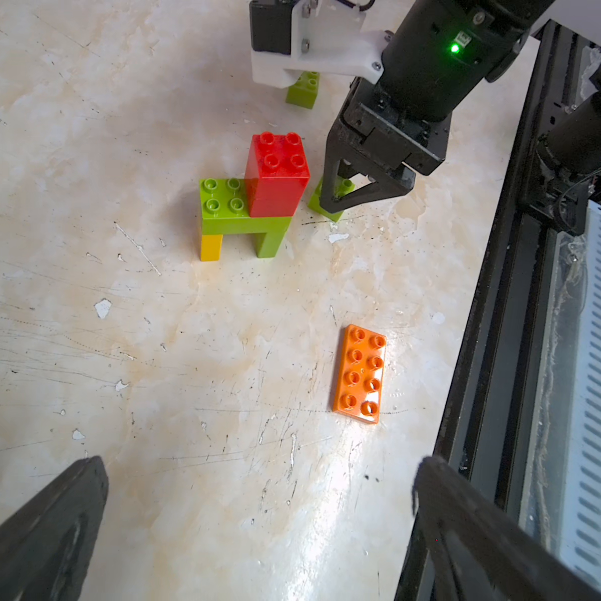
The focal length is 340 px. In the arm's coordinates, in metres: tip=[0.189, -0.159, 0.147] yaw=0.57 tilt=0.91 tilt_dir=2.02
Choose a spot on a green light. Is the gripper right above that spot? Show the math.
Green light: at (455, 49)
Going straight down, the gripper lands at: (224, 464)
Error right in the picture ≈ 0.109 m
Error up in the picture ≈ 0.189 m
Picture right, in the arm's axes = (cos(yaw), sin(yaw)) = (cos(0.57), sin(0.57)) = (0.842, 0.540)
Picture up, in the arm's axes = (-sin(yaw), cos(yaw)) = (-0.540, 0.842)
Move = error right · picture right + error up · picture up = 0.109 · (0.842, 0.540) + 0.189 · (-0.540, 0.842) = (-0.010, 0.218) m
Goal = tip + move = (0.189, -0.159) + (-0.010, 0.218) = (0.179, 0.059) m
Length of the move = √((-0.010)² + 0.218²) = 0.218 m
Lined up (within 0.02 m)? 0.218 ≥ 0.02, so no
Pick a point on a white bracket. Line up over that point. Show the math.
White bracket: at (321, 56)
Going straight down, the gripper lands at: (224, 464)
Error right in the picture ≈ 0.049 m
Error up in the picture ≈ 0.221 m
Picture right, in the arm's axes = (cos(yaw), sin(yaw)) = (cos(0.57), sin(0.57)) = (0.842, 0.540)
Picture up, in the arm's axes = (-sin(yaw), cos(yaw)) = (-0.540, 0.842)
Move = error right · picture right + error up · picture up = 0.049 · (0.842, 0.540) + 0.221 · (-0.540, 0.842) = (-0.078, 0.213) m
Goal = tip + move = (0.189, -0.159) + (-0.078, 0.213) = (0.111, 0.054) m
Length of the move = √((-0.078)² + 0.213²) = 0.227 m
Lined up before moving (within 0.02 m)? 0.227 ≥ 0.02, so no
